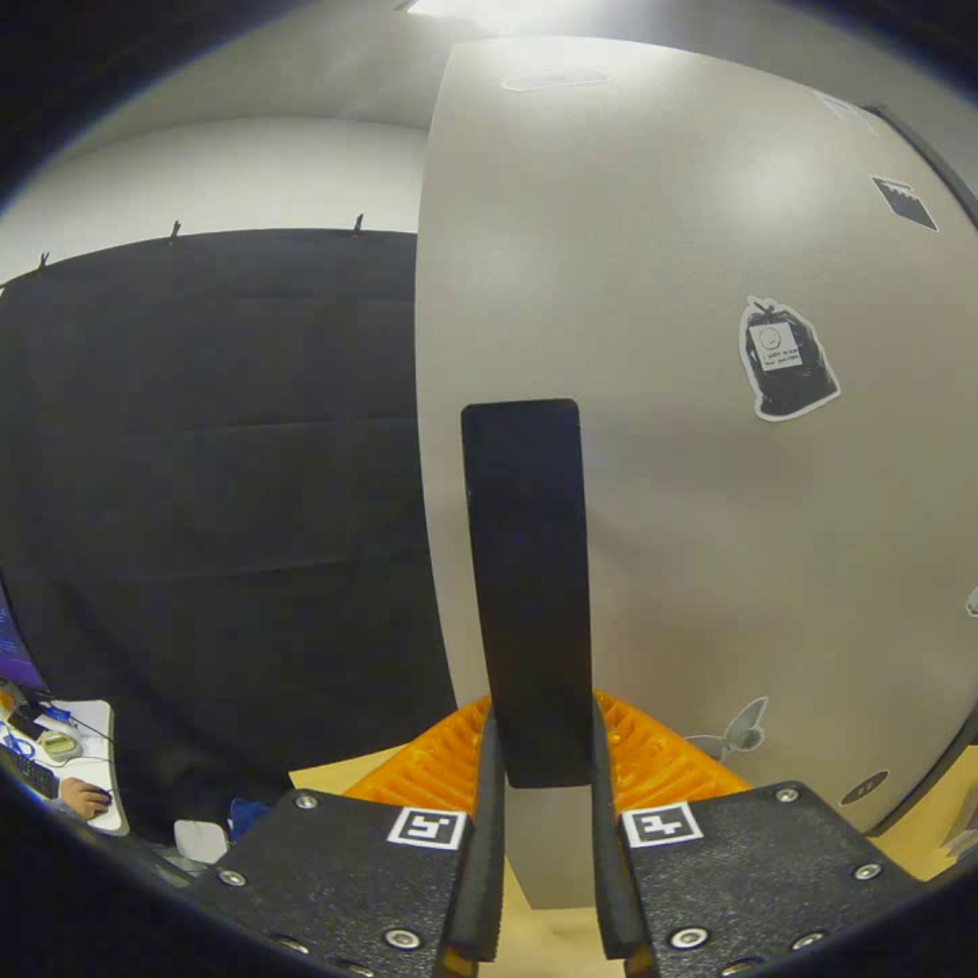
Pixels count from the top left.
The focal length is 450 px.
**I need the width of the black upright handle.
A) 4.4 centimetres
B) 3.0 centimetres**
B

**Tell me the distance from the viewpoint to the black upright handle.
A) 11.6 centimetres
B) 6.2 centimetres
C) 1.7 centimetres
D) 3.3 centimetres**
A

